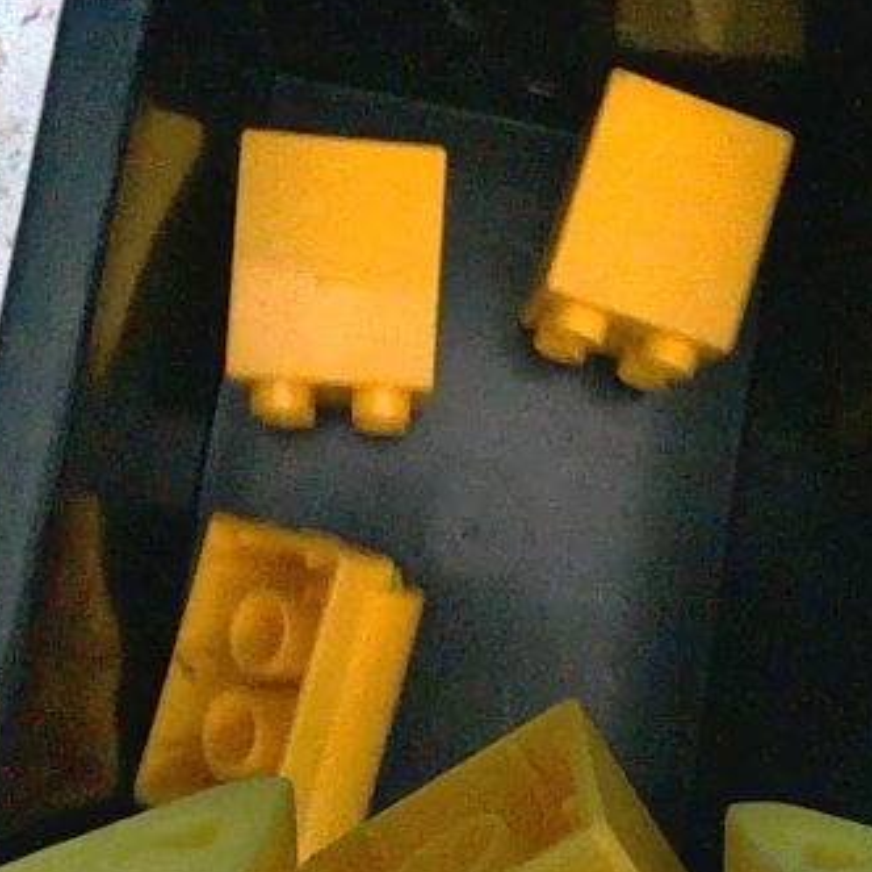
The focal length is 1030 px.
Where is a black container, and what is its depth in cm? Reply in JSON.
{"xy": [749, 558], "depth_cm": 18.0}
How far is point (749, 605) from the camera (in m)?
0.176
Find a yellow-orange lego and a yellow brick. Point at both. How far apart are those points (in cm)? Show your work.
Yellow-orange lego: at (678, 182), depth: about 16.4 cm
Yellow brick: at (300, 623), depth: about 15.6 cm
Difference across the image: about 9.1 cm
Depth difference = 16.4 - 15.6 = 0.8 cm
Total distance = sqrt(difference across the image^2 + depth difference^2) = sqrt(9.1^2 + 0.8^2) = 9.1 cm
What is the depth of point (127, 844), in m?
0.078
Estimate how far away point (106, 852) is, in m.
0.077
